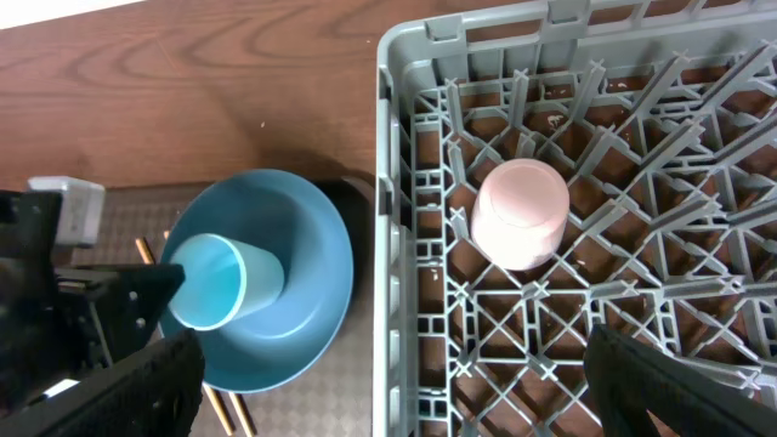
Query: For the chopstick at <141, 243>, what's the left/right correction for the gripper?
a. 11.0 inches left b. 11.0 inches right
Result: a. 11.0 inches left
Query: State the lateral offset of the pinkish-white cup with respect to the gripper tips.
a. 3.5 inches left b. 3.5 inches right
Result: b. 3.5 inches right
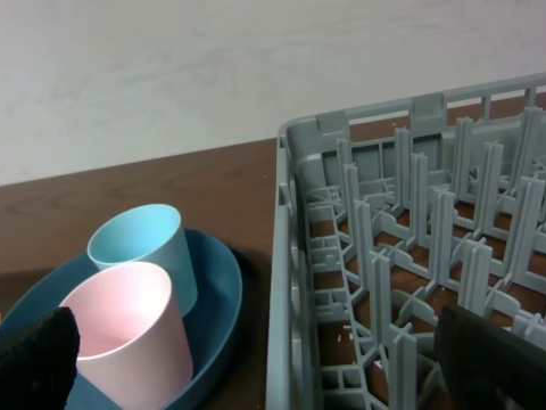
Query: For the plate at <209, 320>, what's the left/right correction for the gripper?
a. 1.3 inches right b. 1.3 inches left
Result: b. 1.3 inches left
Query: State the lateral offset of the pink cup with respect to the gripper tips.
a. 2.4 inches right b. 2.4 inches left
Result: b. 2.4 inches left
